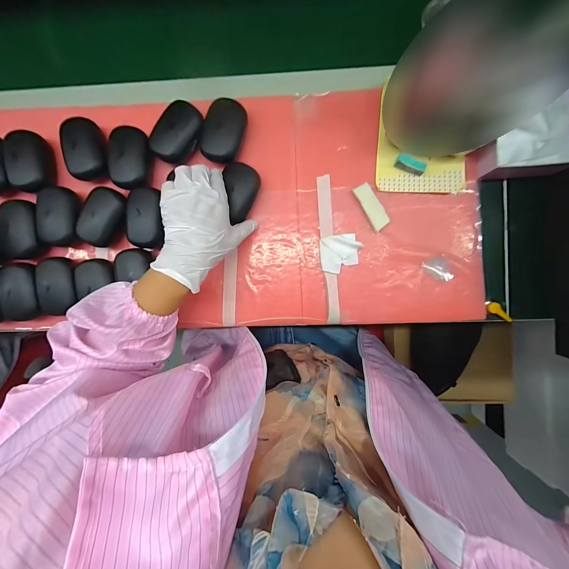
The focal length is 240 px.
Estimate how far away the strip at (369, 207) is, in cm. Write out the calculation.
Opposite edges: (359, 185), (383, 228)
Physical span ≈ 7.1 cm
Span in pixels = √((383 − 359)² + (228 − 185)²) = 49 px
Depth = focal length × physical span / span in pixels = 240 × 7.1 / 49 = 34.8 cm
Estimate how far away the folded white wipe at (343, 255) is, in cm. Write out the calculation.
Opposite edges: (319, 245), (362, 245)
Physical span ≈ 6.3 cm
Span in pixels = 362 − 319 = 43 px
Depth = focal length × physical span / span in pixels = 240 × 6.3 / 43 = 35.2 cm
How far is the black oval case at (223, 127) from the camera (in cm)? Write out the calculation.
Opposite edges: (232, 99), (214, 162)
Physical span ≈ 9.2 cm
Span in pixels = √((232 − 214)² + (162 − 99)²) = 66 px
Depth = focal length × physical span / span in pixels = 240 × 9.2 / 66 = 33.5 cm
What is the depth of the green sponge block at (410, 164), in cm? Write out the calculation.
Opposite edges: (396, 159), (425, 170)
Physical span ≈ 4.5 cm
Span in pixels = √((425 − 396)² + (170 − 159)²) = 31 px
Depth = focal length × physical span / span in pixels = 240 × 4.5 / 31 = 34.8 cm
